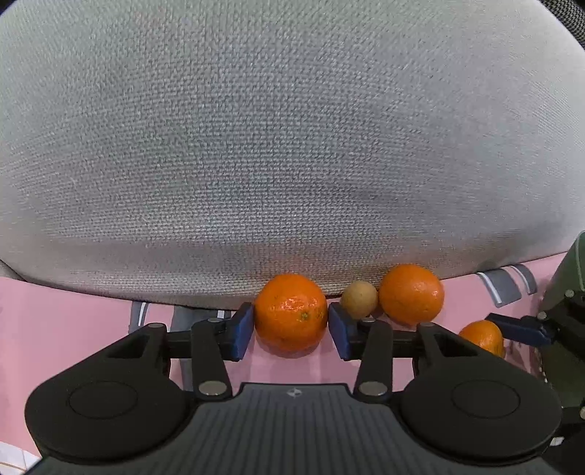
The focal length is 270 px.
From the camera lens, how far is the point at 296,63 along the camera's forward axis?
0.299 ft

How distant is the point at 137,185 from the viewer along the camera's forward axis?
11.2 cm

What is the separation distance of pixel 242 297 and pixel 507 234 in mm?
219

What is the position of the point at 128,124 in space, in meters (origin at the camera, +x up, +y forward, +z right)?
(0.051, 0.093, -0.069)

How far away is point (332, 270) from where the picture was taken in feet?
0.56

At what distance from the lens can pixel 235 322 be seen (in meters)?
0.11

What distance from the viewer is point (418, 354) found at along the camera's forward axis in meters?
0.09

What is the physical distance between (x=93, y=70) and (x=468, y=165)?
194 mm

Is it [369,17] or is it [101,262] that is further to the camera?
[101,262]

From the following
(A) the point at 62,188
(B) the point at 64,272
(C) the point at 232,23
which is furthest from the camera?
(B) the point at 64,272

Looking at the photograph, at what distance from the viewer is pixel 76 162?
0.315 ft

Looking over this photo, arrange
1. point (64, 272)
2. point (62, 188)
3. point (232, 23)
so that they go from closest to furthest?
point (232, 23)
point (62, 188)
point (64, 272)

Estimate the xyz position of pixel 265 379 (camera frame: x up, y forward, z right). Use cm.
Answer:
(-8.0, 15.0, -1.7)

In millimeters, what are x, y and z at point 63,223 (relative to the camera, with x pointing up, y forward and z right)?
(12, 114, -129)

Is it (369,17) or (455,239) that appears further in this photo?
(455,239)

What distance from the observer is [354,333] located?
0.10 meters

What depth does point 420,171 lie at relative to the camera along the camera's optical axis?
132 mm

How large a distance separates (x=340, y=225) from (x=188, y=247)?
0.08 m

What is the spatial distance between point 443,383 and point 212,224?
11.9 centimetres

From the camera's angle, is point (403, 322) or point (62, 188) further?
point (403, 322)

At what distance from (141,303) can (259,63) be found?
0.524 ft

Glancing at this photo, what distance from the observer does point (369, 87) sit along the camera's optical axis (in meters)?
0.10

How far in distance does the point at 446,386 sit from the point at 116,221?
15.4 cm
